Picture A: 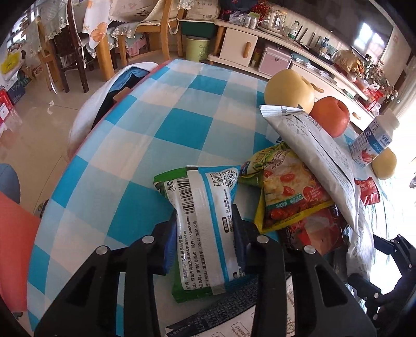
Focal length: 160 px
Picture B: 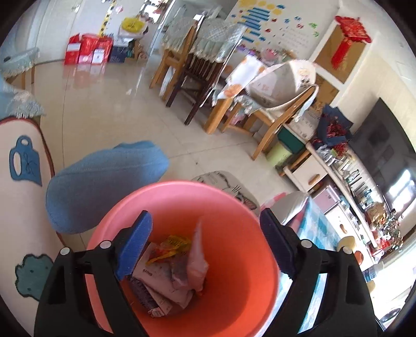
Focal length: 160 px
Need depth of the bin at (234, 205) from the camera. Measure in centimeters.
approx. 21.8 centimetres
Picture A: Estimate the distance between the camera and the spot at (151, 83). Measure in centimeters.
approx. 21.9 centimetres
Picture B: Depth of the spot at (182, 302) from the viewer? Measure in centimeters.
approx. 23.2 centimetres
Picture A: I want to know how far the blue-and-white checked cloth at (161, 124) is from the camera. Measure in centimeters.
approx. 17.8 centimetres
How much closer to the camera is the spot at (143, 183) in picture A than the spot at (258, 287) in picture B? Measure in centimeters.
2.4 centimetres
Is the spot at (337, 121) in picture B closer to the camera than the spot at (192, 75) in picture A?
no
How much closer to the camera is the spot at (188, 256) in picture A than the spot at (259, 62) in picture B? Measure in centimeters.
86.5 centimetres
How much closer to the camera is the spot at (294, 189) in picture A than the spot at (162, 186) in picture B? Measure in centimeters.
7.1 centimetres
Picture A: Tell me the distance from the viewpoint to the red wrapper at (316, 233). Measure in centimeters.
approx. 11.5 centimetres
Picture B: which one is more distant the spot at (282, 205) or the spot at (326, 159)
the spot at (326, 159)
